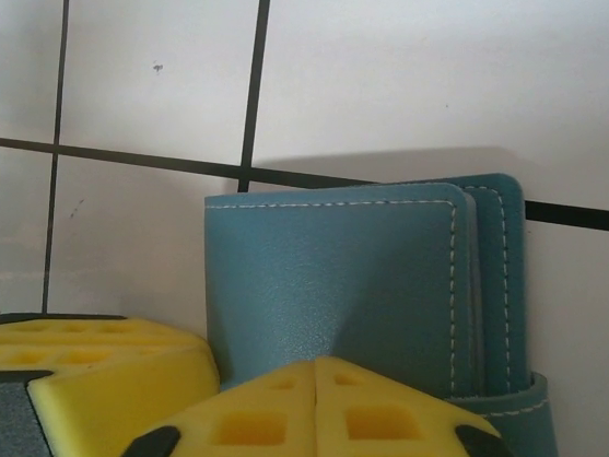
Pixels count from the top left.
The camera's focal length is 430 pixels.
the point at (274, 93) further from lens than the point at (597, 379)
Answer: Yes.
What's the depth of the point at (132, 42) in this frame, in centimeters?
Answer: 15.1 cm.
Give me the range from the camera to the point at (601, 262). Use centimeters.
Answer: 8.4 cm.
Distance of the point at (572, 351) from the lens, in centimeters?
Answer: 8.7 cm.
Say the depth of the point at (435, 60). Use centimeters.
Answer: 9.9 cm.
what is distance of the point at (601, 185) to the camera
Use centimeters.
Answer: 8.4 cm.
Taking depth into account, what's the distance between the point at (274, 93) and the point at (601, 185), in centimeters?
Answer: 8.2 cm.
